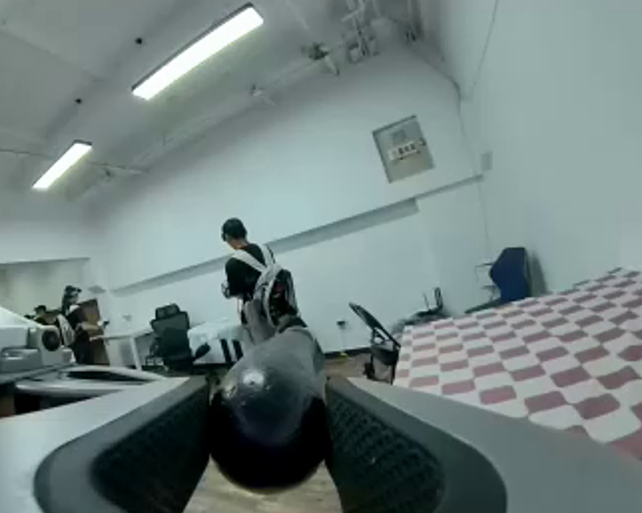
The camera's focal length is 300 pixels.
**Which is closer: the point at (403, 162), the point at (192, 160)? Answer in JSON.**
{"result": "point at (403, 162)"}

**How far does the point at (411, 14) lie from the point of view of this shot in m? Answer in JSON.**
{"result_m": 2.29}

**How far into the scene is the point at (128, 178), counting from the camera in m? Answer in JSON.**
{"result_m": 3.93}

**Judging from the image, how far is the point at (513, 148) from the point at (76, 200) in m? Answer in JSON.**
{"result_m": 5.77}

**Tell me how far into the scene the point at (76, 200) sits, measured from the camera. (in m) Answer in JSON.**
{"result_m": 3.95}

